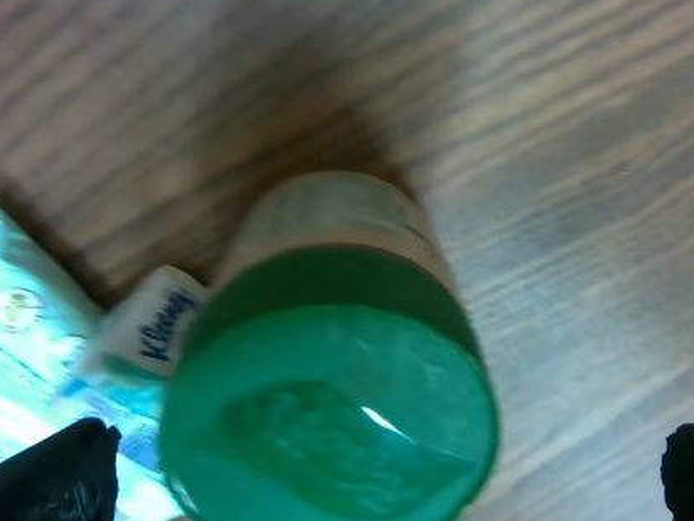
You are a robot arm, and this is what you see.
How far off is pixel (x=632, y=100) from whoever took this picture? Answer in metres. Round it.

roughly 0.16 metres

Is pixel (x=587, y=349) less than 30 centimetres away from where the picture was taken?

yes

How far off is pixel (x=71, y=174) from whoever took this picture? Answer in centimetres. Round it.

roughly 17 centimetres

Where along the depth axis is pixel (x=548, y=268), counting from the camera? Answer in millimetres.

roughly 184 millimetres

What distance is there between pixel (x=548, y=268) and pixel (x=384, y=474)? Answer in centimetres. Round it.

roughly 11 centimetres

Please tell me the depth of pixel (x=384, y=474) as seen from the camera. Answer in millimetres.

roughly 106 millimetres

